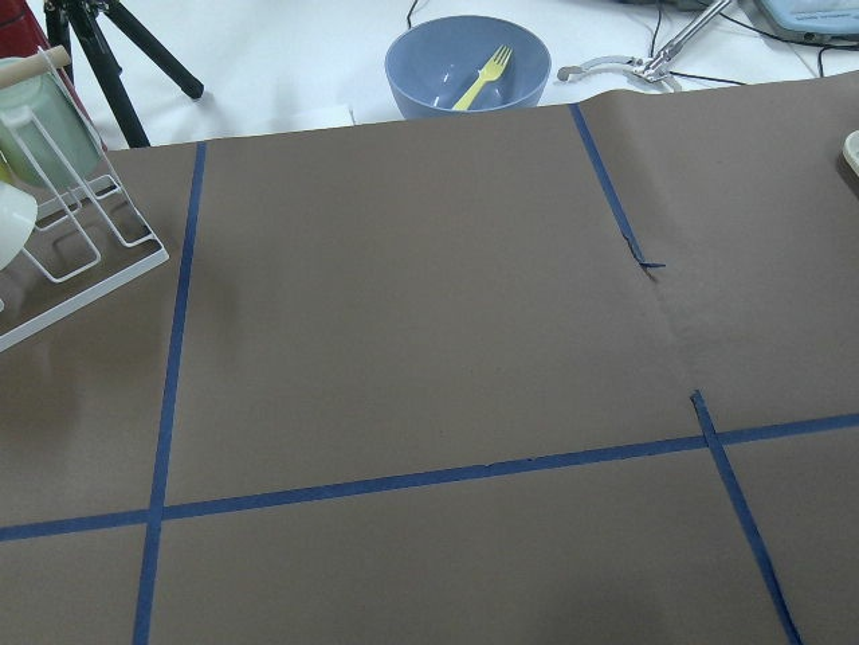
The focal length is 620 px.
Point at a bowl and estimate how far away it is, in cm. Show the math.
Location: (434, 61)
Endpoints: (385, 72), (550, 56)
Apparent size = √((550 − 385)² + (72 − 56)²) = 166 px
Actual size ≈ 19.5 cm
Distance from the camera = focal length × actual size ÷ apparent size = 620 × 19.5 ÷ 166 = 72.8 cm
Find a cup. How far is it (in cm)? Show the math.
Location: (36, 97)
Endpoints: (14, 84), (69, 186)
Apparent size = √((69 − 14)² + (186 − 84)²) = 116 px
Actual size ≈ 8.9 cm
Distance from the camera = focal length × actual size ÷ apparent size = 620 × 8.9 ÷ 116 = 47.6 cm
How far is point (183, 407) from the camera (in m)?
0.479
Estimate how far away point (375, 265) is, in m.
0.555
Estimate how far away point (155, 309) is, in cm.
53.2
